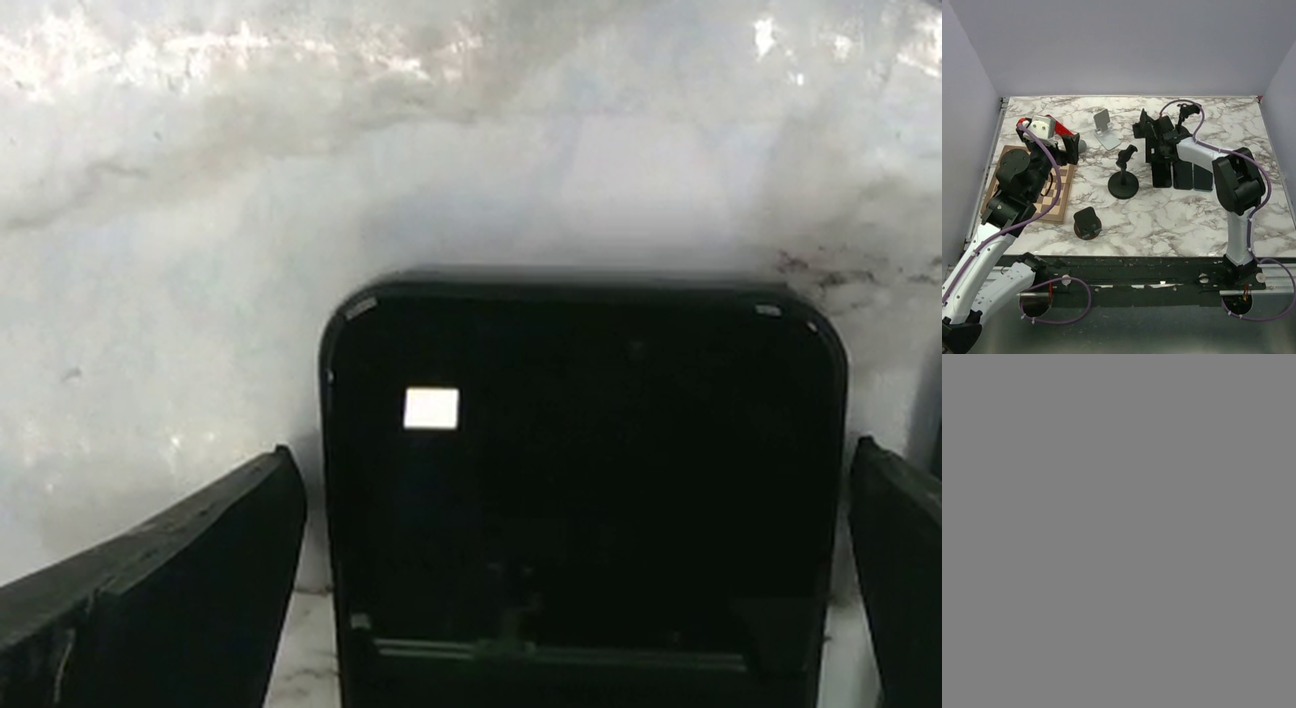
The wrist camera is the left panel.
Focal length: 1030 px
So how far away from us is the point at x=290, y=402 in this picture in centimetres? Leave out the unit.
15.6

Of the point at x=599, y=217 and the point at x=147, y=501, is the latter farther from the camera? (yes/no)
yes

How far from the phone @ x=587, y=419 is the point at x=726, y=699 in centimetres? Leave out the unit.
4.9

